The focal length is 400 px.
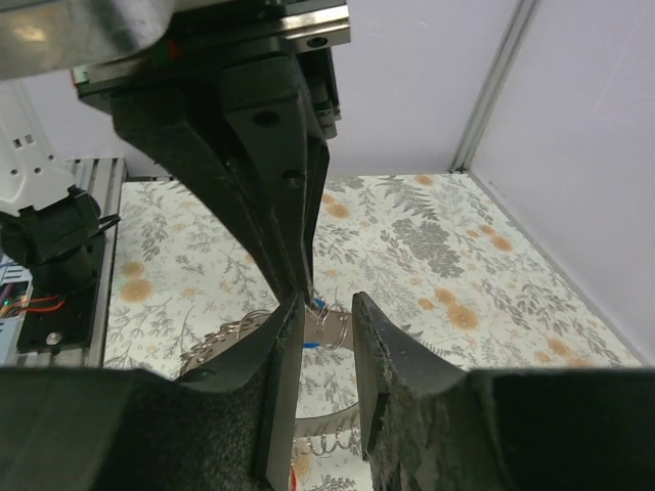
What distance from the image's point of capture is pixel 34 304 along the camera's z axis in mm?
470

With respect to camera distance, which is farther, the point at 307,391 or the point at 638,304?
the point at 638,304

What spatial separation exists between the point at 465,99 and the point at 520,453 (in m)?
0.924

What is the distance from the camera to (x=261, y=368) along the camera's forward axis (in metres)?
0.080

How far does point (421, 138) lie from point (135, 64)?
2.766 ft

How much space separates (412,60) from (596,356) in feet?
1.936

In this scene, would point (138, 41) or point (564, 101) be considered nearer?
point (138, 41)

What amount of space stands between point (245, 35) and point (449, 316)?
0.532 meters

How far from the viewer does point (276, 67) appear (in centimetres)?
10.6

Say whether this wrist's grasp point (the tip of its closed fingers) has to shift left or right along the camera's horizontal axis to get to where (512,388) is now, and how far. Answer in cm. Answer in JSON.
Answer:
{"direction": "right", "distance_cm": 1.6}

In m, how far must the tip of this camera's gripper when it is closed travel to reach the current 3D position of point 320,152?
0.082

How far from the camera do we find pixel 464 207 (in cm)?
79.8

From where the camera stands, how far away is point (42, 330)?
449 millimetres

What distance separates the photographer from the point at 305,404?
44.6 cm

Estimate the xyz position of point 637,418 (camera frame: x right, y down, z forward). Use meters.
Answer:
(0.024, 0.014, 0.032)

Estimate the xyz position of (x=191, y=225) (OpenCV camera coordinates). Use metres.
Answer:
(-0.219, -0.039, 0.629)

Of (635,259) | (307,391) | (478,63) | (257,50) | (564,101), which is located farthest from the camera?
(478,63)

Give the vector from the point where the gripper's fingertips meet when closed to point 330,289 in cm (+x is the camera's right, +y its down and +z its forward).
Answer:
(-0.1, 3.9, 42.8)

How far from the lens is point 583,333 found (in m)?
0.596

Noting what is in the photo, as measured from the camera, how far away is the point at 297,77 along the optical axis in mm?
107

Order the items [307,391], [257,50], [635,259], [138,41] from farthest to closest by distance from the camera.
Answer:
1. [635,259]
2. [307,391]
3. [257,50]
4. [138,41]

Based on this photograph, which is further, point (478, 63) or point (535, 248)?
point (478, 63)

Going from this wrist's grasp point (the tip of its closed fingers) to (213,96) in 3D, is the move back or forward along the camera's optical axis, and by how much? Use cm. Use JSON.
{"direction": "back", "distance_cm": 3.0}

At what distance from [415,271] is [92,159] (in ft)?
1.968

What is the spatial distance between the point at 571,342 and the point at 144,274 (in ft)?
2.019

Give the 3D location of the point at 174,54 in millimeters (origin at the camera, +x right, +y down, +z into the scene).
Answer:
(-42, -52, 106)

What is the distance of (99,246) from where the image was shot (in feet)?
1.811
